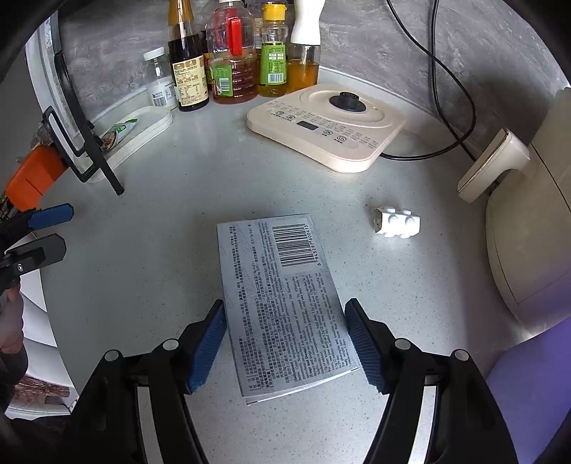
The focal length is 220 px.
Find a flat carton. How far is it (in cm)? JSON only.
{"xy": [281, 296], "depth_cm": 11.5}
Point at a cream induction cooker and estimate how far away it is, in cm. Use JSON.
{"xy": [328, 125], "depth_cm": 23.6}
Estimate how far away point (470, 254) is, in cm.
18.4
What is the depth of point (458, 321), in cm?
14.8
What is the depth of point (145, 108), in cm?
29.7
